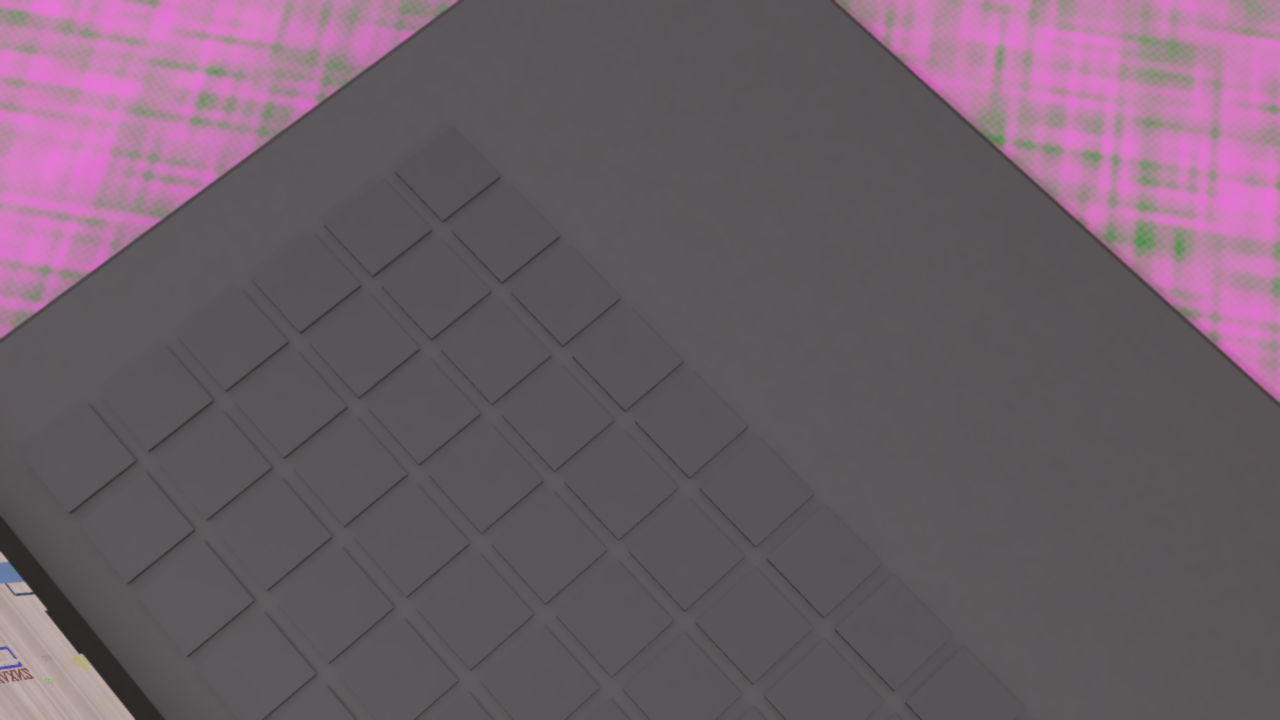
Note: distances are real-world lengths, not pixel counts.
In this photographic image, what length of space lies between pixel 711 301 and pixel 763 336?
13 mm

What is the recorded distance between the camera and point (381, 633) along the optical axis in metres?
0.323

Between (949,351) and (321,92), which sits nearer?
(949,351)

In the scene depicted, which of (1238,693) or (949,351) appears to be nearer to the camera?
(1238,693)

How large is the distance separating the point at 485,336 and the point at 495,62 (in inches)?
2.57

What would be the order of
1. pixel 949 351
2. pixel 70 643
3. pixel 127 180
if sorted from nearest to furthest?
pixel 70 643 < pixel 949 351 < pixel 127 180

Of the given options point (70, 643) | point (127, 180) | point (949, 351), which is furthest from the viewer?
point (127, 180)

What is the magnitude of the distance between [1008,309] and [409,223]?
12.6 centimetres

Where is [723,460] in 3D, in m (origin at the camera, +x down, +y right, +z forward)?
(0.020, 0.017, 0.337)

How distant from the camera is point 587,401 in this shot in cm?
34.0

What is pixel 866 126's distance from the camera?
0.366 m

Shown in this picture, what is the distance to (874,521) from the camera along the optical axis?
333 millimetres

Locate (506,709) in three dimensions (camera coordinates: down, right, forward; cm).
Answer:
(6.6, -2.5, 31.7)

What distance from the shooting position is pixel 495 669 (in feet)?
1.048

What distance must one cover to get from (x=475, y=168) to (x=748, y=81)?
0.063 metres

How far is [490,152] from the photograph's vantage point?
361 mm

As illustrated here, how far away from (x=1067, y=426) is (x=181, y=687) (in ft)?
0.595

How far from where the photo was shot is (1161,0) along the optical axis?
0.393 m

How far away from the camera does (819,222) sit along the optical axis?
357 millimetres

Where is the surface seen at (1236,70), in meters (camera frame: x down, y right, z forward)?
(-0.067, 0.137, 0.387)

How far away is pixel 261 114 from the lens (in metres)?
0.377

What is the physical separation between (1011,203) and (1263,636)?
0.334 ft
